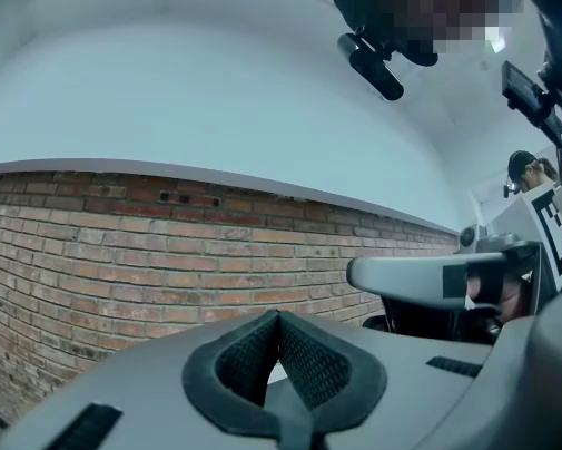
Prompt: Camera distance of the point at (158, 165)?
Response: It's roughly 45.3 centimeters from the lens.

Prompt: What distance separates the point at (131, 191) from the camera?
Response: 49.7 centimeters or so.

Prompt: What is the Euclidean distance between the point at (269, 133) and the point at (339, 96)?
Response: Roughly 82.7 centimeters in a straight line.

Prompt: which of the point at (339, 78) and the point at (269, 133) does the camera see from farther away
Response: Looks like the point at (339, 78).

Prompt: Please report the distance between the lens and the point at (339, 96).
Response: 103.2 centimeters or so.

Prompt: Estimate the camera's range to the point at (305, 227).
Response: Maybe 75.2 centimeters.

Prompt: In this picture, how far from the camera is the point at (243, 264)?
Response: Depth: 59.9 centimeters.

